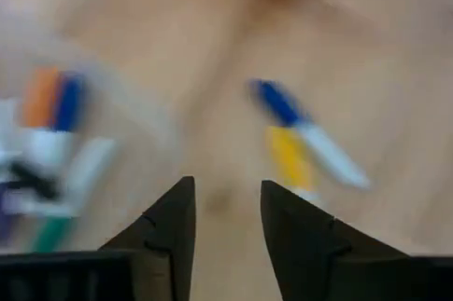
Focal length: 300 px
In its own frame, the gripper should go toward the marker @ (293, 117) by 0.045 m to the right and 0.004 m up.
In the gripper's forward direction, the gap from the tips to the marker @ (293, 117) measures 0.085 m.
